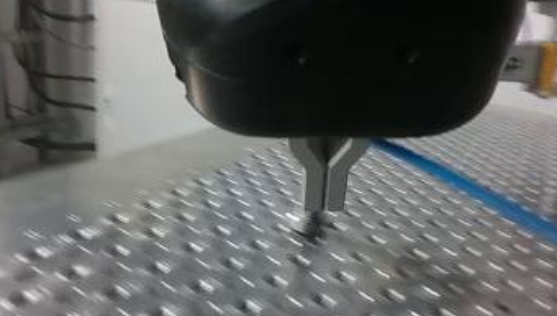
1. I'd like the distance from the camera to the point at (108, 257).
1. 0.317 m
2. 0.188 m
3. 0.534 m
2
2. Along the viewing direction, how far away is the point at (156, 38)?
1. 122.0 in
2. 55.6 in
2
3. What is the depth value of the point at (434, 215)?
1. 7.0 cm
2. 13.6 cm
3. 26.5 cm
3
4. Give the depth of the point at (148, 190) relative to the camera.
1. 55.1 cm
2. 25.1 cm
2
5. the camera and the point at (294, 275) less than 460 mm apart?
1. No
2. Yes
2
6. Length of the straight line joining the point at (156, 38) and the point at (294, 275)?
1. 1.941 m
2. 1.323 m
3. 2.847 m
2
